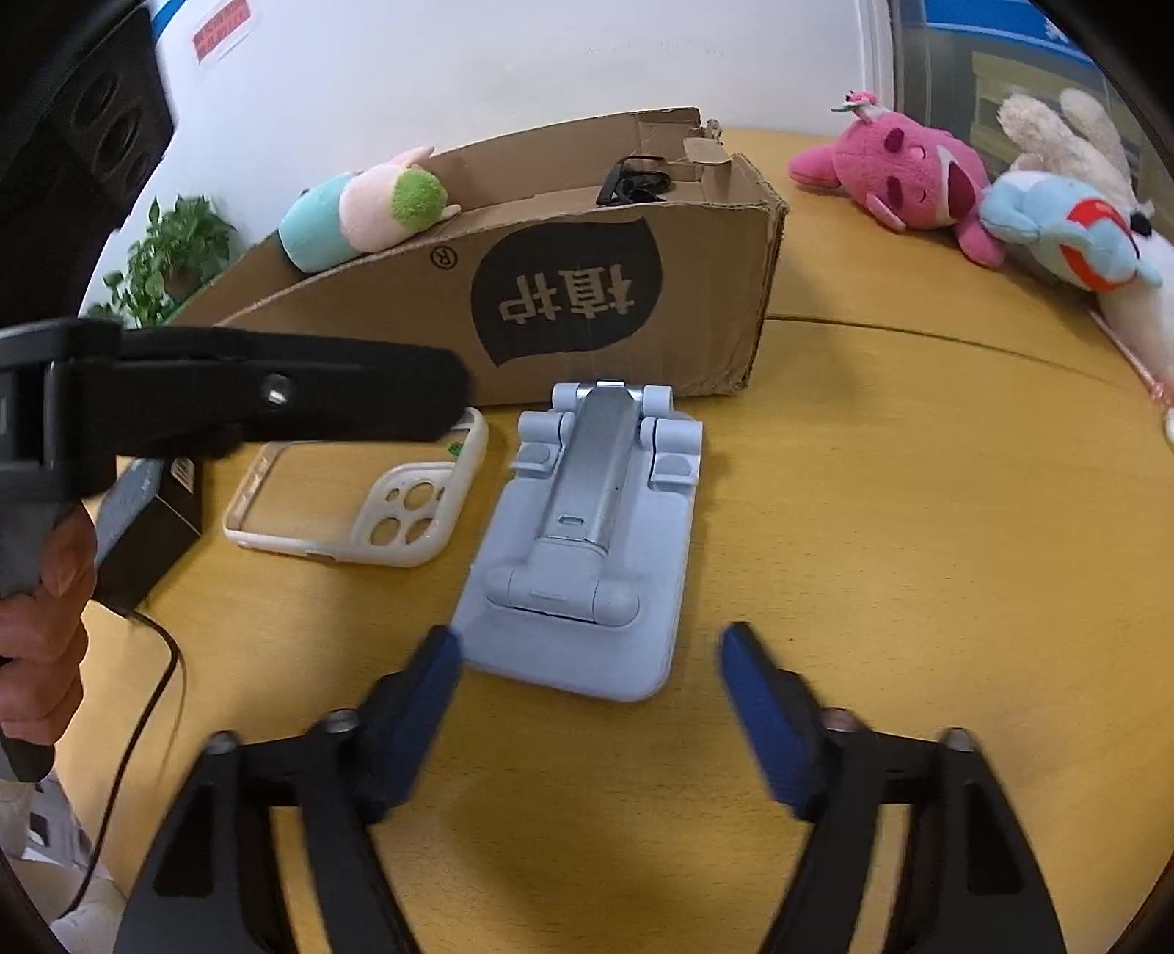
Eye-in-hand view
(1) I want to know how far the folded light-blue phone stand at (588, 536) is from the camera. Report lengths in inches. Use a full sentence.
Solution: The distance between the lens and the folded light-blue phone stand at (588, 536) is 5.0 inches.
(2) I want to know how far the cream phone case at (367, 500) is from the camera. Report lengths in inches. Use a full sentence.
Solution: The distance between the lens and the cream phone case at (367, 500) is 7.0 inches.
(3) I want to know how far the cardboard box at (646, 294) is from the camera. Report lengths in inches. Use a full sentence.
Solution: The distance between the lens and the cardboard box at (646, 294) is 5.4 inches.
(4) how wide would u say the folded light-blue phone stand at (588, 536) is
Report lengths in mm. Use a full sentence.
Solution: A gripper closing on the folded light-blue phone stand at (588, 536) needs an opening of about 66 millimetres.
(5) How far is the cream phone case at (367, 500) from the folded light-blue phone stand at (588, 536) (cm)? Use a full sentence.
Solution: Measured point to point, the cream phone case at (367, 500) and the folded light-blue phone stand at (588, 536) are 10.9 centimetres apart.
